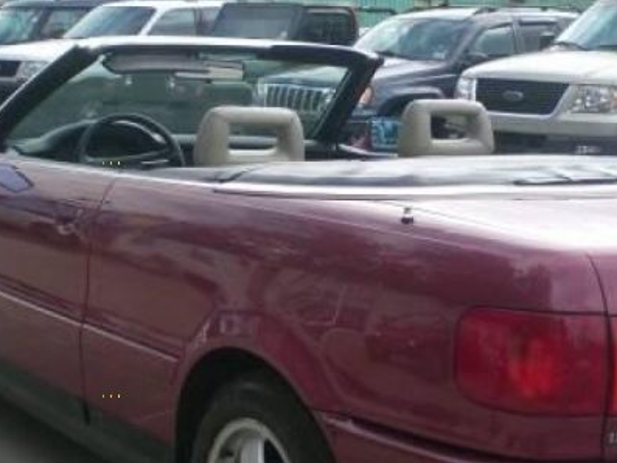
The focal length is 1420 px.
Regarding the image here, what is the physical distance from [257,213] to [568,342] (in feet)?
3.52

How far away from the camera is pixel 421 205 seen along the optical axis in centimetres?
348

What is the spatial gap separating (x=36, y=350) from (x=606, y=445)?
94.4 inches

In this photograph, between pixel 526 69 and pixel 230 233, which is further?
pixel 526 69

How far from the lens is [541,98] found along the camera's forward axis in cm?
1175

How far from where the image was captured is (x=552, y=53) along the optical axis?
12688mm

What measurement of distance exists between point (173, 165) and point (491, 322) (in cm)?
215

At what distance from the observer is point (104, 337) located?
428 cm

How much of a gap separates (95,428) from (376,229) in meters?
1.52

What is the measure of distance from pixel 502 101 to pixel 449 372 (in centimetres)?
928

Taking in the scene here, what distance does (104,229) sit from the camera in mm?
4299

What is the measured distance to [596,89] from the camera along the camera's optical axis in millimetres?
11465

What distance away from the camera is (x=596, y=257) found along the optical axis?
2948mm

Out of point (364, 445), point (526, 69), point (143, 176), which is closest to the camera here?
point (364, 445)

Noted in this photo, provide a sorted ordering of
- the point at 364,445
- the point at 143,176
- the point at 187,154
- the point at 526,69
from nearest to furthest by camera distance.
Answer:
1. the point at 364,445
2. the point at 143,176
3. the point at 187,154
4. the point at 526,69

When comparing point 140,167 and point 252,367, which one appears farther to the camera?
point 140,167

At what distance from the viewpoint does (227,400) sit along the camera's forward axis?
3.69 metres

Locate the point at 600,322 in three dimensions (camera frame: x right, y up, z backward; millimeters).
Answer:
(600, -186, -2882)

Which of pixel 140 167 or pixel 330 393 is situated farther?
pixel 140 167

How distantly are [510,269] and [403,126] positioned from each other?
2.08 metres

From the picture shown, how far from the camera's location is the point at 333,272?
10.9 ft

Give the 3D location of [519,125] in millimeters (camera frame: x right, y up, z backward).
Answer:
(1758, 887, -11797)

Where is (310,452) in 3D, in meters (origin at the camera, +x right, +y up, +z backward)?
(0.00, -0.53, -3.37)
